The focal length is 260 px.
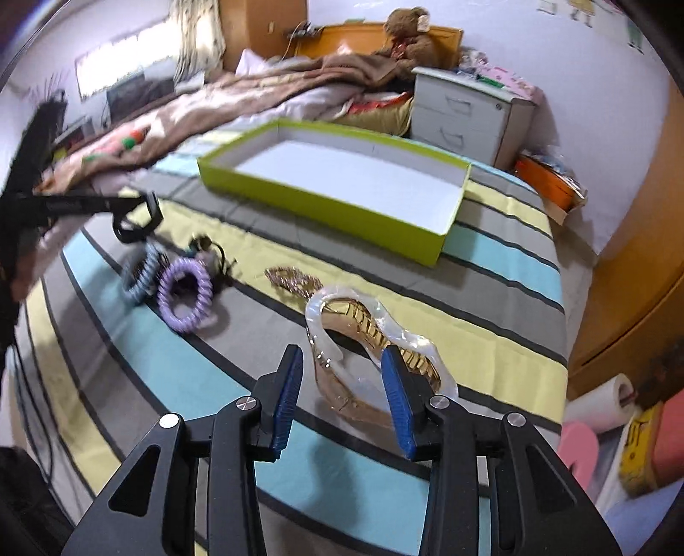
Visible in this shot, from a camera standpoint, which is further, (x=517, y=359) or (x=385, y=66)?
(x=385, y=66)

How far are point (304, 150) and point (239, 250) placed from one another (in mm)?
189

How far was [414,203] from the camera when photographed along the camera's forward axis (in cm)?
24.1

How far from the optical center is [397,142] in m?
0.272

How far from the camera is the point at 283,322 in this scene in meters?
0.165

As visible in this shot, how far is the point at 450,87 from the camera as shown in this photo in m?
0.674

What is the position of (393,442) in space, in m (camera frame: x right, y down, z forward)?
(0.028, 0.082, 0.120)

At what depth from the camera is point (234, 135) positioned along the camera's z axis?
0.382 meters

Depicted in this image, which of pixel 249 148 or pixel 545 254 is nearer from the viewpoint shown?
pixel 545 254

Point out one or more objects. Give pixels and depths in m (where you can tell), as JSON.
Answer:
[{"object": "purple coil tie", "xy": [183, 295]}, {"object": "blue coil tie", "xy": [139, 273]}, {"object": "pink gem clip", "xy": [293, 278], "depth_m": 0.183}, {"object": "paper roll", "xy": [606, 402]}, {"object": "pink stool", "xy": [586, 440]}]

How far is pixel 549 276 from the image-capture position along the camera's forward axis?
0.616ft

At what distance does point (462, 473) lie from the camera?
0.047 metres

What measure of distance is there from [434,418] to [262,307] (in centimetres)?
13.3

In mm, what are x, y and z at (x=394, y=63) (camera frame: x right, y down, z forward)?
(246, -1009, 851)

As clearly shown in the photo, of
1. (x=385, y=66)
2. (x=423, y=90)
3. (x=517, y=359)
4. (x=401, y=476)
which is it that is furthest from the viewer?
(x=385, y=66)

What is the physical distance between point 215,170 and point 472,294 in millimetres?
270

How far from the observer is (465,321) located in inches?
6.43

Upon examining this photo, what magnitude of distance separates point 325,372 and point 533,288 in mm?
186
